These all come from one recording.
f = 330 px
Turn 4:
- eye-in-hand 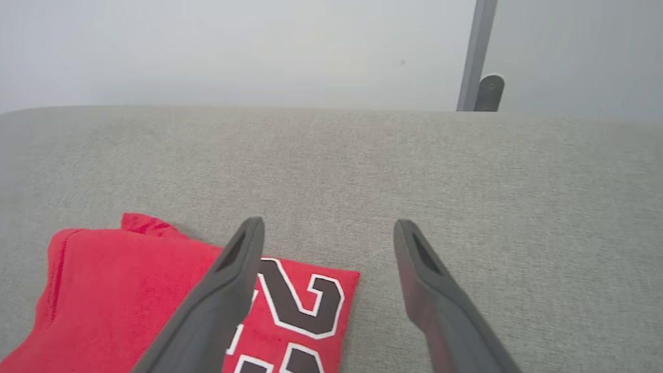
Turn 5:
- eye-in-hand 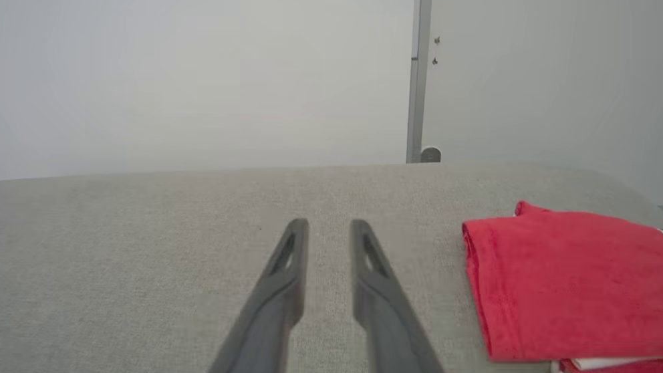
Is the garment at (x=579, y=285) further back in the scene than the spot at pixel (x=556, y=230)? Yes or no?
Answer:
No
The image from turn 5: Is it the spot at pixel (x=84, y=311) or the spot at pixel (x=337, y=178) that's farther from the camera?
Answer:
The spot at pixel (x=337, y=178)
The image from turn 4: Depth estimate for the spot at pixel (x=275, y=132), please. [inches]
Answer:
15.4 inches
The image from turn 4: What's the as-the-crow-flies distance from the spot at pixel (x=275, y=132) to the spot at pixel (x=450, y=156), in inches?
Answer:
7.8 inches
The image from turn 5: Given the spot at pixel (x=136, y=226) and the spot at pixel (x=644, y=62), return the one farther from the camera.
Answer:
The spot at pixel (x=644, y=62)
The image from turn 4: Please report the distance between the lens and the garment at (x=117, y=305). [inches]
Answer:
8.6 inches
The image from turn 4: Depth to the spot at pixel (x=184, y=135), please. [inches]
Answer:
16.0 inches
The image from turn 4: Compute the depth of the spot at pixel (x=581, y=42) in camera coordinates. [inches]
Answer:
22.0 inches
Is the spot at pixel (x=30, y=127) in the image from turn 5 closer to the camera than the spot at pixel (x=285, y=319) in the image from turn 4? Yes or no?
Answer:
No
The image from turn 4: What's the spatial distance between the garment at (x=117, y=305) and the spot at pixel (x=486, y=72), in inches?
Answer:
27.0 inches
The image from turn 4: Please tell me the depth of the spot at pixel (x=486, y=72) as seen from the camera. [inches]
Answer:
25.2 inches
